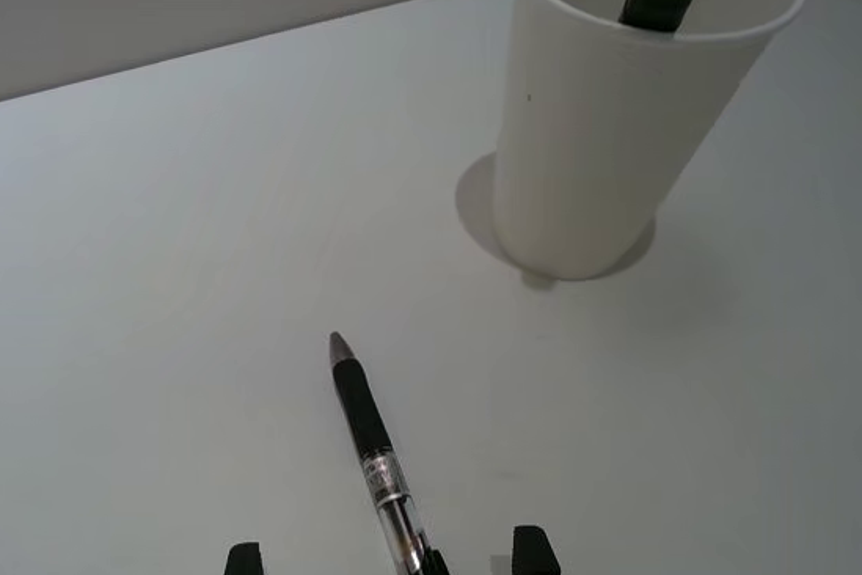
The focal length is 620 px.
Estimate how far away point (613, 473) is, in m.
0.219
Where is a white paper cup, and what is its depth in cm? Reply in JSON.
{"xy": [613, 104], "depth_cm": 18.6}
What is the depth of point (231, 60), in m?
0.350
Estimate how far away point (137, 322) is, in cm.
24.1
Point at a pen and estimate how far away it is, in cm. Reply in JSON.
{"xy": [653, 13], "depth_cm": 16.4}
